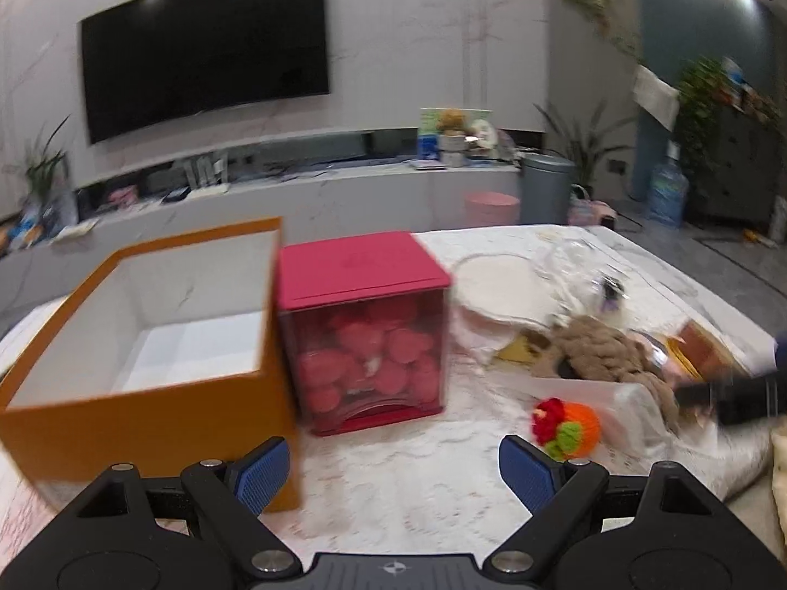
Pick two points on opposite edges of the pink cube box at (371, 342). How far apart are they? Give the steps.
True size ≈ 15.5 cm
Endpoints: (356, 236), (383, 424)
Size in pixels = √((383 − 356)² + (424 − 236)²) = 190 px
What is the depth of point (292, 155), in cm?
175.6
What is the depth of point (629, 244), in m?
0.680
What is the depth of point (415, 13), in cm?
145.1
